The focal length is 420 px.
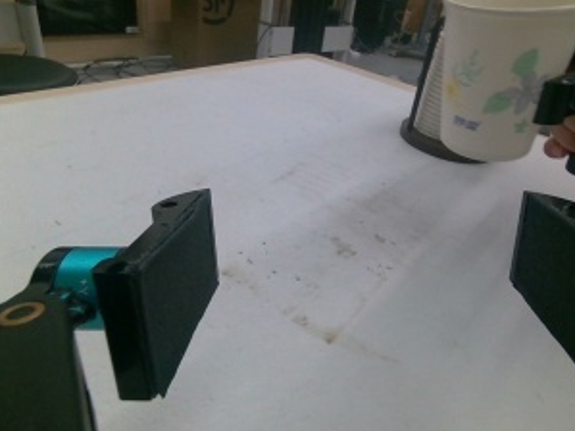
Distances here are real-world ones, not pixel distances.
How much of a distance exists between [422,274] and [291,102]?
0.309 m

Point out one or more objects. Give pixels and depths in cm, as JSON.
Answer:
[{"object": "upright white paper cup", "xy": [508, 68], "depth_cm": 19.3}]

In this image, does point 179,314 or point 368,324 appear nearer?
point 179,314

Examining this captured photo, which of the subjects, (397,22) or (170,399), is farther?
(397,22)

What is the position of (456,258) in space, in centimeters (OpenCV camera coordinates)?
(11.5, 2.9, 27.4)

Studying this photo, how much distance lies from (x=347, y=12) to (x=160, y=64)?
1361mm

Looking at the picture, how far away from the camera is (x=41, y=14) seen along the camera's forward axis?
239.8 cm

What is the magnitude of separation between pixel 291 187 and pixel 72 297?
0.840 ft

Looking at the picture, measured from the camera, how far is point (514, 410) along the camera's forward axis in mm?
182

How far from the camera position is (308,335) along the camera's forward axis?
208 millimetres

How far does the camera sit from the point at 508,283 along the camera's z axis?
10.18 inches

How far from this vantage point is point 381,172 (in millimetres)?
371

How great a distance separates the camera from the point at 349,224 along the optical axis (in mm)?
295

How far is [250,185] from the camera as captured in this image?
0.325 meters

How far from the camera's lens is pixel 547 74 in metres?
0.194

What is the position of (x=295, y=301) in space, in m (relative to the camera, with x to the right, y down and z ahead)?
(0.005, 0.046, 0.226)

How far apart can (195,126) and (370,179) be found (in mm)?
175

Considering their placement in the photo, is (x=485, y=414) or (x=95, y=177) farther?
(x=95, y=177)
